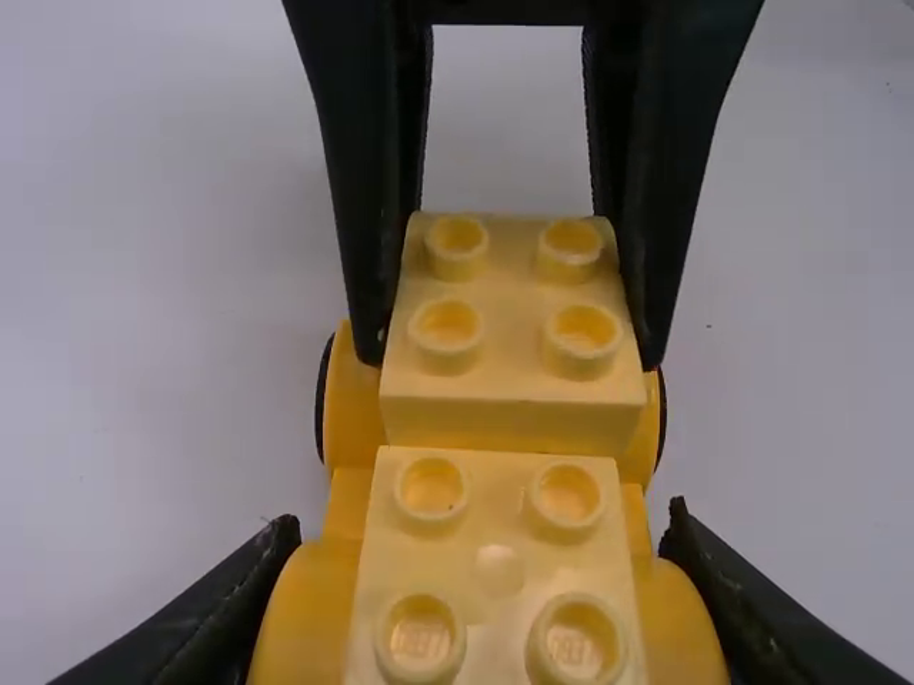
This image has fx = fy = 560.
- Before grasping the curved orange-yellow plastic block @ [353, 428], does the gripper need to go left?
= yes
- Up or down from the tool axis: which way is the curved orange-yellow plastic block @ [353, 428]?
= up
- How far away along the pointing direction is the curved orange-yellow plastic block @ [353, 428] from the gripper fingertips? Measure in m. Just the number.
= 0.006
